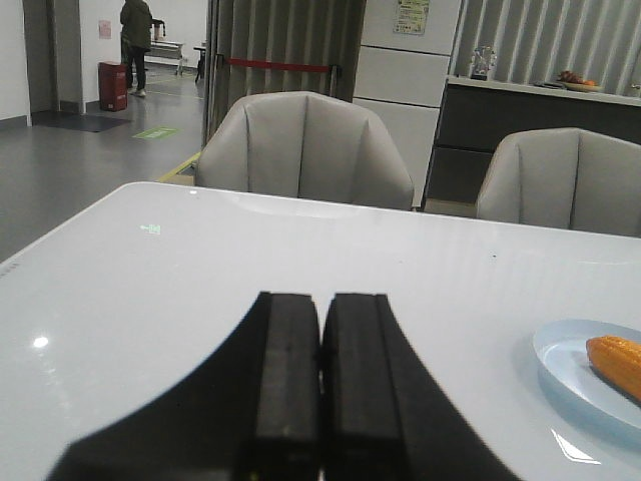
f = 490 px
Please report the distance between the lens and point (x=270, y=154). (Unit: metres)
1.16 metres
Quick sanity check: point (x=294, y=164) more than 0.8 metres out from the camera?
yes
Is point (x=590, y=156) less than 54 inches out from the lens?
yes
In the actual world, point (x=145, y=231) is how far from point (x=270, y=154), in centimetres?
52 centimetres
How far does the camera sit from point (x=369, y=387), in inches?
3 inches
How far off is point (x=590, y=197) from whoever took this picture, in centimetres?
109 centimetres
